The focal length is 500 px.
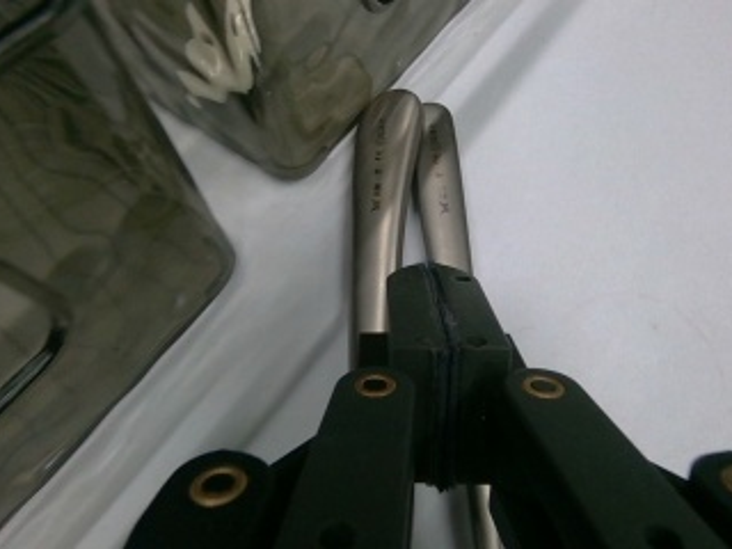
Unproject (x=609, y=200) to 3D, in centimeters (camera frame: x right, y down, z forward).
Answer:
(6.6, -2.0, 13.2)

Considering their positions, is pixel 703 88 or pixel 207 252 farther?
pixel 703 88

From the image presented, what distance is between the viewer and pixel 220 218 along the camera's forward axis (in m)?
0.137

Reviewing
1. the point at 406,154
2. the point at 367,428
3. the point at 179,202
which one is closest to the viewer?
the point at 367,428

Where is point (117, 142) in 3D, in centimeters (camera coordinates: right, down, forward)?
(-3.8, -2.0, 7.7)

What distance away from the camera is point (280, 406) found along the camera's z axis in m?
0.116

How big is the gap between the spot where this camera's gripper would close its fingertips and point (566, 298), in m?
0.037

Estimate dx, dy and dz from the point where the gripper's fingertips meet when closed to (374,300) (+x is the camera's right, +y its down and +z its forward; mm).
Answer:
(-12, -1, 8)

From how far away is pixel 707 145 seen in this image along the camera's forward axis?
0.451 ft

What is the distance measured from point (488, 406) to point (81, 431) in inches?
3.59

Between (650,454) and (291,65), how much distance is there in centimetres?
11.6

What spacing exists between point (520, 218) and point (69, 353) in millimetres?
108

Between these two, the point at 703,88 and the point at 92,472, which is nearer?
the point at 92,472

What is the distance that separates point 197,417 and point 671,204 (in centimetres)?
13.3

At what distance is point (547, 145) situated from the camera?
14.0 centimetres

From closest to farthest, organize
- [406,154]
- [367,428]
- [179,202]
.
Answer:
[367,428] < [179,202] < [406,154]

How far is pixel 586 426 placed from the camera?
0.061 meters

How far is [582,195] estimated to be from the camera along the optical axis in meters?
0.133

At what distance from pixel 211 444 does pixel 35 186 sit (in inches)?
2.68

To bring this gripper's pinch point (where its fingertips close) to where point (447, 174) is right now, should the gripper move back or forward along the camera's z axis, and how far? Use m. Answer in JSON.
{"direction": "forward", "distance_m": 0.023}

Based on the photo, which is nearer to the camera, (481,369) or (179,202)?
(481,369)

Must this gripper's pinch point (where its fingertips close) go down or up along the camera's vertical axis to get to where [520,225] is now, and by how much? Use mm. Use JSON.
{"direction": "up", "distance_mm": 21}

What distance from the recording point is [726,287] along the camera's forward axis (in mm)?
121

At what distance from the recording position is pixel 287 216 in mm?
136

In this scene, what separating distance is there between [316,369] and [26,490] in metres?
0.066

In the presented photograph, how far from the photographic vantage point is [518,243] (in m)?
0.129

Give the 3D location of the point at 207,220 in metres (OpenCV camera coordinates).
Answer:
(-0.034, -0.012, 0.108)
